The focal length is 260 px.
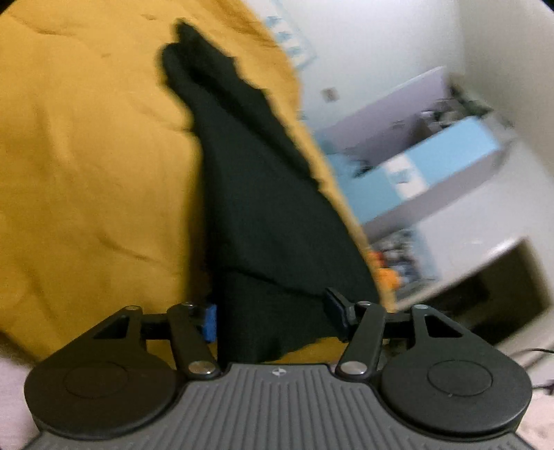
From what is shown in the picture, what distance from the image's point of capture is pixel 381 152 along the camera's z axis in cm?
253.1

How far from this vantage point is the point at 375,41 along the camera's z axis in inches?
70.62

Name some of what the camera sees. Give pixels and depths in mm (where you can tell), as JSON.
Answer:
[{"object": "black garment", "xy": [262, 207]}, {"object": "mustard-yellow bedcover", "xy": [86, 172], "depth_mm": 104}]

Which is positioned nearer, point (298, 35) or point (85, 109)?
point (85, 109)

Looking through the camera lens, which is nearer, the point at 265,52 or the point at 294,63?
the point at 265,52

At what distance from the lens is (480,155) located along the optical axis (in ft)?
5.330

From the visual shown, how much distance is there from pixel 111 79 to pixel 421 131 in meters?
2.876

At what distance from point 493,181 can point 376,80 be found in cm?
161.6

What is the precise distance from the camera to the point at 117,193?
0.123m

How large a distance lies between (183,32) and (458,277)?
2.555m

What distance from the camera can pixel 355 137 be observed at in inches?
90.28

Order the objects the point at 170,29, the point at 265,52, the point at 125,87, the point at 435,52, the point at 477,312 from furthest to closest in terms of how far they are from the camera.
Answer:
the point at 477,312
the point at 435,52
the point at 265,52
the point at 170,29
the point at 125,87

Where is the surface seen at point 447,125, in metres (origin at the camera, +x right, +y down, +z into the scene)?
(1.611, -0.984, 1.961)

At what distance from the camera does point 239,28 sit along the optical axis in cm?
127.2

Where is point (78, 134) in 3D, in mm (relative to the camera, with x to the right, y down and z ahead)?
(-108, -50, 100)

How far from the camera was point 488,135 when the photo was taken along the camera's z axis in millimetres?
1595

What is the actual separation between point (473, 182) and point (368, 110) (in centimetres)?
122.2

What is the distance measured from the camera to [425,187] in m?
1.848
